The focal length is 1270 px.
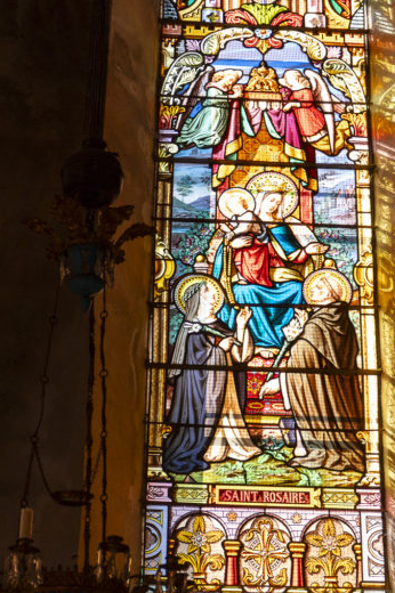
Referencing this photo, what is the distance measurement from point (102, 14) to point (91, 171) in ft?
6.36

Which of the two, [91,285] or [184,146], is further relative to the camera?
[184,146]

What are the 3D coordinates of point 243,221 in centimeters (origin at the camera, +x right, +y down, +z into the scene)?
(23, -37, 633)

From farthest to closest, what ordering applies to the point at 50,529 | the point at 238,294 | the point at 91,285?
the point at 238,294 > the point at 50,529 > the point at 91,285

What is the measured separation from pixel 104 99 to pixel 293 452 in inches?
72.0

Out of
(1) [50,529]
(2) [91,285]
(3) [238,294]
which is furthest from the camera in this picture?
(3) [238,294]

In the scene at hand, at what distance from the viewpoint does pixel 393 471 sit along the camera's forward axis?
584 centimetres

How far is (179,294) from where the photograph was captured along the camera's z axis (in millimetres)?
6159

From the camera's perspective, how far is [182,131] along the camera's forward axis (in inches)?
257

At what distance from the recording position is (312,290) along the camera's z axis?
6.20 m

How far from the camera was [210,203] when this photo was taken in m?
6.36

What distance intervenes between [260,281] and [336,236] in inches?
18.7

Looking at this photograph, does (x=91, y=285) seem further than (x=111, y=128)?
No

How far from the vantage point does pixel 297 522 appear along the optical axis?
5.78 m

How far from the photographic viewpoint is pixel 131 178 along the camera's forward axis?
242 inches

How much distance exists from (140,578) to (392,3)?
356cm

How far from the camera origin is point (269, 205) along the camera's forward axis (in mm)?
6376

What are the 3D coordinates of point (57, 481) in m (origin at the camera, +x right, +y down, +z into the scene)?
(-0.57, 0.75, 5.22)

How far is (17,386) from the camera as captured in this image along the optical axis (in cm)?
541

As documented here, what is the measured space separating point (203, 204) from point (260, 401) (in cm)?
106

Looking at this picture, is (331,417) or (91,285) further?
(331,417)

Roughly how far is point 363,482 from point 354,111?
1982 millimetres

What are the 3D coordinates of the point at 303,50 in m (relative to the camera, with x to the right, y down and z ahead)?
(0.57, -1.32, 6.77)
